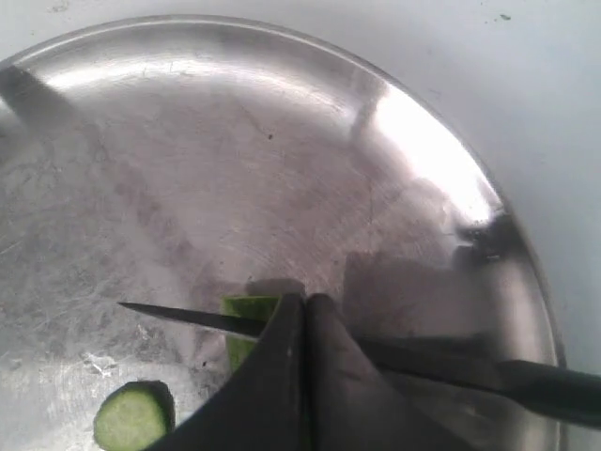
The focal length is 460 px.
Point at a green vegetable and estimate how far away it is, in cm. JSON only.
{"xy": [136, 413], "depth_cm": 15.8}
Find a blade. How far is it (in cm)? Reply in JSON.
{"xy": [245, 328], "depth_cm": 16.0}
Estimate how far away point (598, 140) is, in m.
0.198
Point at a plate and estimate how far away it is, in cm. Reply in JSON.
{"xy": [192, 160], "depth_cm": 18.4}
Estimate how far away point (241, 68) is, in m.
0.190
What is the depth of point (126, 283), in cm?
17.3
